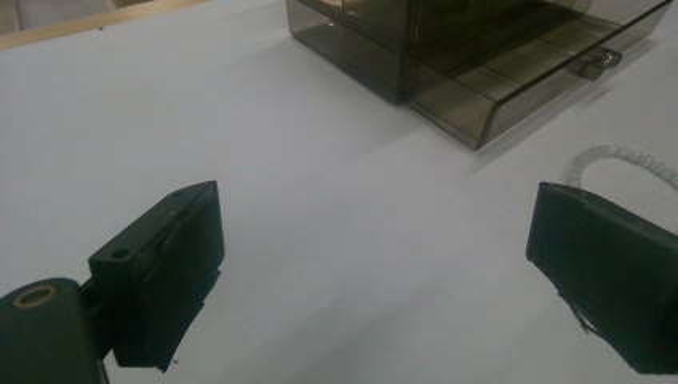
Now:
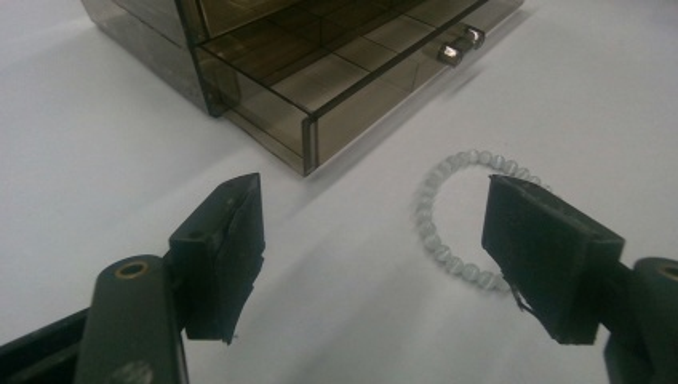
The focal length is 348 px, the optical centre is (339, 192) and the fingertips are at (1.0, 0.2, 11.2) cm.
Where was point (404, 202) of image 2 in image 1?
[555, 176]
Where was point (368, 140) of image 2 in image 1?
[520, 131]
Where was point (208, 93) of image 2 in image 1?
[400, 86]
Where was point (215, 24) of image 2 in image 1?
[418, 37]
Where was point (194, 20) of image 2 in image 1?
[410, 33]
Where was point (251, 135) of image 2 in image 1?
[429, 119]
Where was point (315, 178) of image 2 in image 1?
[482, 153]
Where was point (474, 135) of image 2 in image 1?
[609, 135]
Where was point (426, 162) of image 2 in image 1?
[570, 150]
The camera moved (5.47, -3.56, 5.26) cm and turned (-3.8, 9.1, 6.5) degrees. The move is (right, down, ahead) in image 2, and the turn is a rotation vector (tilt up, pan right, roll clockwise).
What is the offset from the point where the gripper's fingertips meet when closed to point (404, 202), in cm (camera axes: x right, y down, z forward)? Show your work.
In image 1: (555, 176)
Lens distortion: small
Corrected for the turn = (555, 176) rotated by (3.8, -9.1, -6.5) degrees = (482, 135)
Shift in x = 482 - 404 = 78 px
Pixels from centre = 482 - 339 = 143 px
Depth = (focal length × move right - pixels from centre × move ahead) / shift = (348 × 5.47 - 143 × 5.26) / 78 = (1903.56 - 752.18) / 78 = 1151.38 / 78 = 14.8 cm
Right of the camera = (x - centre x) × depth / focal length = (404 - 339) × 14.8 / 348 = 2.8 cm
Down from the camera = (y - centre y) × depth / focal length = (202 - 192) × 14.8 / 348 = 0.4 cm
Offset = (right, down, depth) - fingertips = (2.8, 0.4, 14.8) - (1.0, 0.2, 11.2) = (1.8, 0.2, 3.6) cm
Would the fingertips close on that exact spot? no
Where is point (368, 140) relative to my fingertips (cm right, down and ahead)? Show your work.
In image 1: (520, 131)
Lens distortion: small
Corrected for the turn = (520, 131) rotated by (3.8, -9.1, -6.5) degrees = (448, 95)
Shift in x = 448 - 368 = 80 px
Pixels from centre = 448 - 339 = 109 px
Depth = (focal length × move right - pixels from centre × move ahead) / shift = (348 × 5.47 - 109 × 5.26) / 80 = (1903.56 - 573.34) / 80 = 1330.22 / 80 = 16.6 cm
Right of the camera = (x - centre x) × depth / focal length = (368 - 339) × 16.6 / 348 = 1.4 cm
Down from the camera = (y - centre y) × depth / focal length = (140 - 192) × 16.6 / 348 = -2.5 cm
Offset = (right, down, depth) - fingertips = (1.4, -2.5, 16.6) - (1.0, 0.2, 11.2) = (0.4, -2.7, 5.4) cm
Would the fingertips close on that exact spot? no
